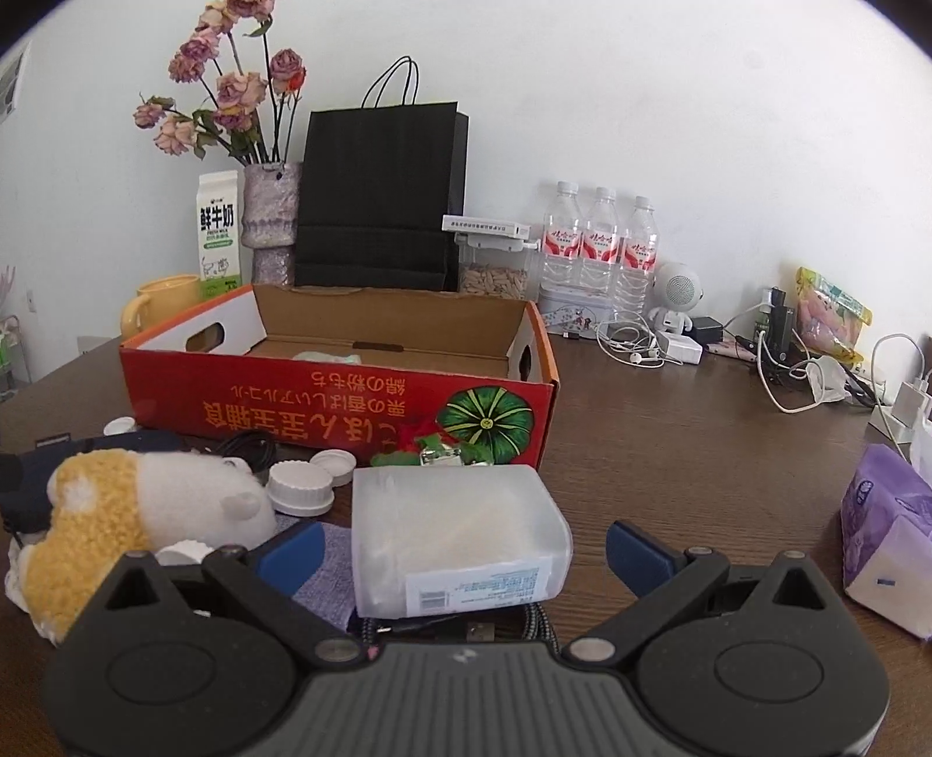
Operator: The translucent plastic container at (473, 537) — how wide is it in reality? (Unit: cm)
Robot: That'd be about 8.3 cm.
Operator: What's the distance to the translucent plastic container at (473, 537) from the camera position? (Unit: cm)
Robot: About 15.4 cm.
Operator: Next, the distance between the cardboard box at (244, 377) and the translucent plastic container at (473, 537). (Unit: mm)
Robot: It's about 190 mm.
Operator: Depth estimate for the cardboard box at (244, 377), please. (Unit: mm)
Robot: Depth: 252 mm.
